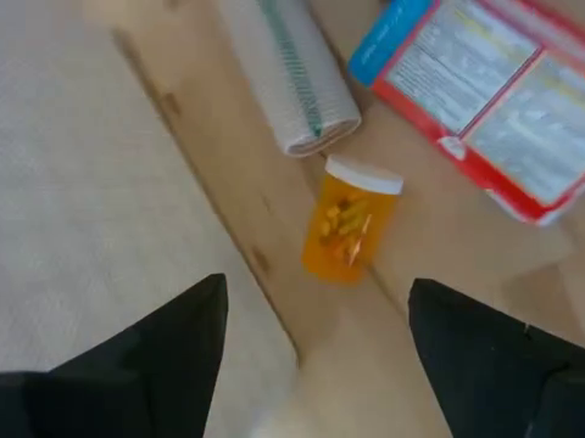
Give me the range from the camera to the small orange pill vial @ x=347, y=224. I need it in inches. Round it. 10 inches
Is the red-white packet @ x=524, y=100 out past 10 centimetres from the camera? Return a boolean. true
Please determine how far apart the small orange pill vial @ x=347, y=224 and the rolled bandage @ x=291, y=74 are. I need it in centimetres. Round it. 9 centimetres
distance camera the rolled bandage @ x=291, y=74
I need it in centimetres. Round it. 22 centimetres
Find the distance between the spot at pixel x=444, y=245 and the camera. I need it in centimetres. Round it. 24 centimetres
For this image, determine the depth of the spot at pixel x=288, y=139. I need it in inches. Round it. 9 inches
